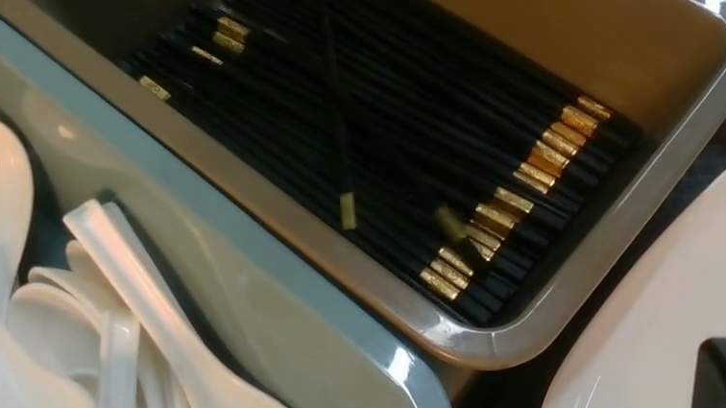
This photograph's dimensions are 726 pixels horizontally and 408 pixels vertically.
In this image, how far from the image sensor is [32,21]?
376mm

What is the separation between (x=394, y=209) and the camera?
419mm

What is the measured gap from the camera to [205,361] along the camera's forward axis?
14.10 inches

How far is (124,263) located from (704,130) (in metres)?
0.24

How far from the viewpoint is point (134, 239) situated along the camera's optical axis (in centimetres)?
36.1

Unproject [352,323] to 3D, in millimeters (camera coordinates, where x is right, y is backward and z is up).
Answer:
(-3, -308, -42)

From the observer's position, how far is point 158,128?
35.0 centimetres

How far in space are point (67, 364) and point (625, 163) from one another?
26.4cm

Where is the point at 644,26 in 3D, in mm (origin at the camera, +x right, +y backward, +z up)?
(138, -413, 87)

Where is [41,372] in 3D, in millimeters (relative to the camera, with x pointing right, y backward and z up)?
(-120, -341, -63)

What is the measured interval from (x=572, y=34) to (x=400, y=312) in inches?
8.18

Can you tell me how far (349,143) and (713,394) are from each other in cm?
34.5

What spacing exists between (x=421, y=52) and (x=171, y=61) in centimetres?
13.2

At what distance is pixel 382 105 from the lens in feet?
1.48

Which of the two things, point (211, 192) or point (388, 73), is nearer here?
point (211, 192)

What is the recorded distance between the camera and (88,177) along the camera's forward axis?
14.60 inches

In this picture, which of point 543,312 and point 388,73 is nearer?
point 543,312

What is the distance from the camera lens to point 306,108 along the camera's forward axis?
0.45 m

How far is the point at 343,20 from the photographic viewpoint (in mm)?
480

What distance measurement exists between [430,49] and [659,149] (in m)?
0.16
